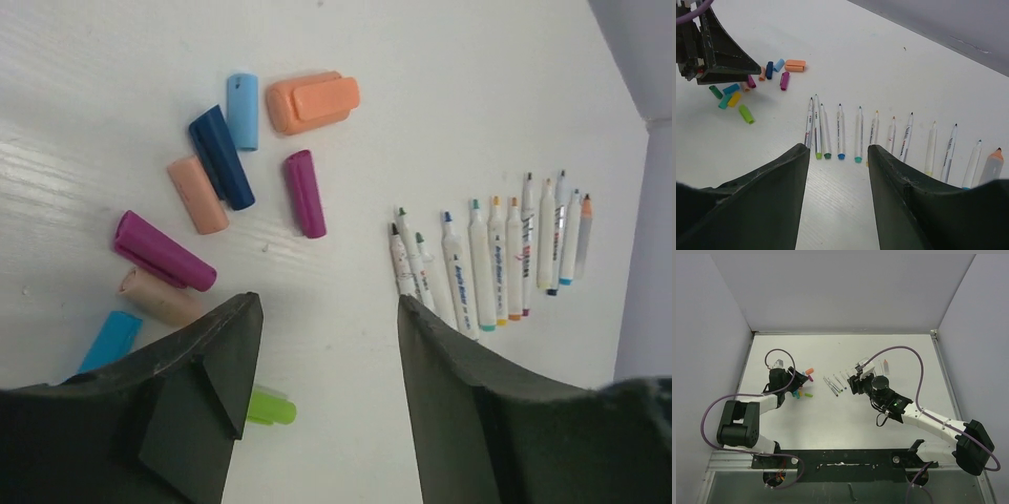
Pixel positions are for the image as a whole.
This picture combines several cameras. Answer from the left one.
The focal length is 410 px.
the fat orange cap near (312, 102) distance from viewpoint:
18.3 centimetres
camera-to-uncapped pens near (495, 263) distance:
34.4 centimetres
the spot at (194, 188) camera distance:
15.8 centimetres
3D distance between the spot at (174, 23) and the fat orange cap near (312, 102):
6.1 centimetres
